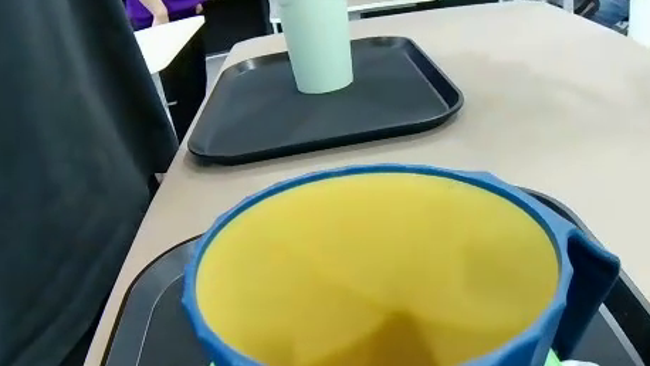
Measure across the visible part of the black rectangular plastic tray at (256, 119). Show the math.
Real size ≈ 26.5 cm
Opposite edges: (199, 119), (445, 75)
Size in pixels = √((445 − 199)² + (119 − 75)²) = 250 px
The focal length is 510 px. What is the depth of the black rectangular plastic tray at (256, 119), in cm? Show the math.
Depth = focal length × real size ÷ size in pixels = 510 × 26.5 ÷ 250 = 54.1 cm
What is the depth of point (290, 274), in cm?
13.0
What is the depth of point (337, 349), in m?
0.143
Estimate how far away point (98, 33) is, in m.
0.371
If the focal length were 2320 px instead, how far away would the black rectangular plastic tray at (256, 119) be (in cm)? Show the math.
Depth = focal length × real size ÷ size in pixels = 2320 × 26.5 ÷ 250 = 245.9 cm
